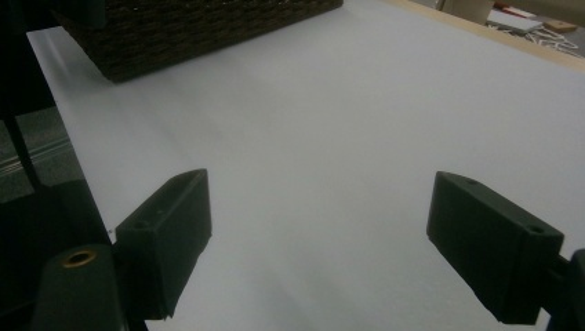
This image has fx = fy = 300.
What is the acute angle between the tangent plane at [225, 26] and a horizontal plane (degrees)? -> 87
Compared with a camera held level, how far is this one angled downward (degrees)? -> 48
